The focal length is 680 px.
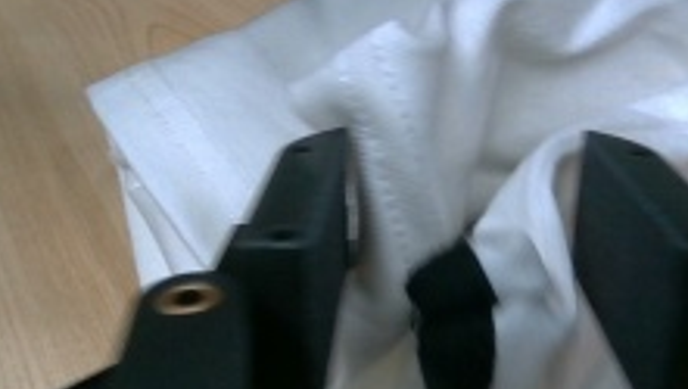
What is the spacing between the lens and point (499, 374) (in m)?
0.095

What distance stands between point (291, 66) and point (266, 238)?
0.111 metres

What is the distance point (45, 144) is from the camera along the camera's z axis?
228 millimetres

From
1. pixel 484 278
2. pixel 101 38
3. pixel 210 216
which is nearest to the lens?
pixel 484 278

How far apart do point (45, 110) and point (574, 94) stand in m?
0.184

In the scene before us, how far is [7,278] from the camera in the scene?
0.194 metres

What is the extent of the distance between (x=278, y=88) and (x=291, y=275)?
10.9 cm

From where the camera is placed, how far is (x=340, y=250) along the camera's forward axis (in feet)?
0.305

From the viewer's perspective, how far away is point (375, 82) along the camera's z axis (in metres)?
0.117

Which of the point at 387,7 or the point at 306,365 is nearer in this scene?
the point at 306,365

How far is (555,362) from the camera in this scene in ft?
0.318

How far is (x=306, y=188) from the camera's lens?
88 mm

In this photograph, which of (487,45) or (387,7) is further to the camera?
(387,7)

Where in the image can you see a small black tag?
(452,334)

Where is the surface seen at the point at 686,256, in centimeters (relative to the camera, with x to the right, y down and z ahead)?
(3.6, 0.7, 6.8)

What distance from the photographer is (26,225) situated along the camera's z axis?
206mm

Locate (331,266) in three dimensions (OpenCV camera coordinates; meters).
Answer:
(-0.001, 0.009, 0.086)

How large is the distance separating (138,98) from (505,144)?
0.101 metres
